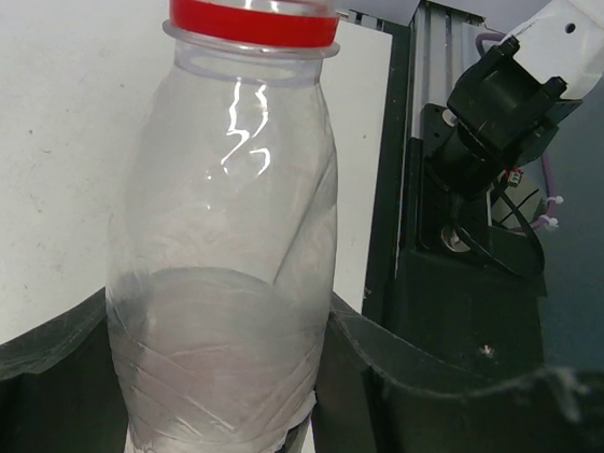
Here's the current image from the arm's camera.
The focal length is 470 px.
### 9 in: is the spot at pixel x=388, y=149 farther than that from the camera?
yes

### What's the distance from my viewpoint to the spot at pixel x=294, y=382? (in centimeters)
It's about 10.4 cm away.

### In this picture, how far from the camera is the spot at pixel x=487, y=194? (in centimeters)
Roughly 50.3 cm.

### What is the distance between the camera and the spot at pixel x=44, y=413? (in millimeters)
68 mm from the camera.

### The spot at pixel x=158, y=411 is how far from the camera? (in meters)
Depth: 0.099 m.

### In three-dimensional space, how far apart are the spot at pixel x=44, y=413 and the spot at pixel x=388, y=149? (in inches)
About 19.1 in.

